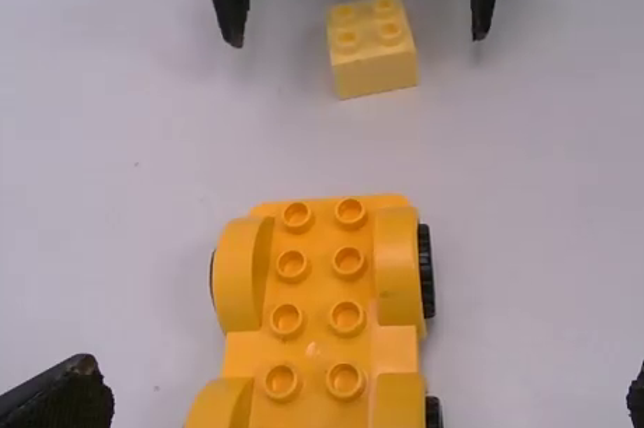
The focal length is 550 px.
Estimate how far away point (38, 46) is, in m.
0.271
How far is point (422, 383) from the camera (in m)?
0.126
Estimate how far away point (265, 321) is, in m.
0.146
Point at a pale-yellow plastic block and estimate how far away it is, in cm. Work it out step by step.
Location: (368, 31)
Opposite edges: (363, 1), (379, 92)
Size in pixels = sqrt((379 - 363)**2 + (92 - 1)**2) = 92 px
Real size ~ 3.8 cm
Distance = focal length * real size / size in pixels = 550 * 3.8 / 92 = 22.7 cm
